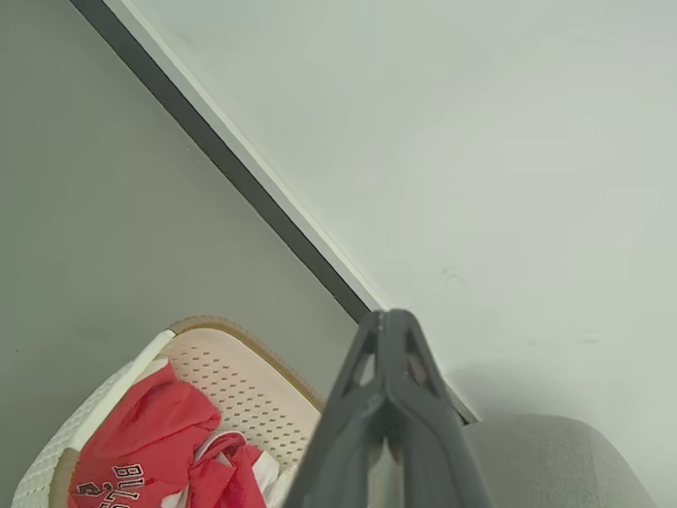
(1) What's the z-distance of the spot at (6,186) from the camera (cm)? Roughly is fine. Write numbers in words.
Solution: Fifty-one centimetres
(2) Estimate how far the spot at (259,183) lies from the spot at (74,48) in the physical scene. Use cm. Roughly is fine. Write numbers in words.
Solution: Twenty-eight centimetres
(3) Relative to the camera, is the spot at (33,400) farther off than the spot at (74,48)?
Solution: No
(4) From where this photo was taken, how far away is the spot at (259,183) (cm)? Roughly is fine. Write numbers in words.
Solution: Seventy-two centimetres
(5) Distance of the spot at (369,212) from the lens (cm)? Roughly is fine. Write numbers in words.
Solution: Seventy centimetres
(6) distance from camera to the spot at (186,256) (cm)? Roughly is fine. Write numbers in words.
Solution: Sixty-five centimetres
(7) Say the depth of the spot at (481,389). Use cm. Roughly is fine. Write numbers in words.
Solution: Eighty-two centimetres
(8) The spot at (186,256) from the spot at (481,389), distance (cm)? Roughly is fine. Write numbers in words.
Solution: Fifty-five centimetres
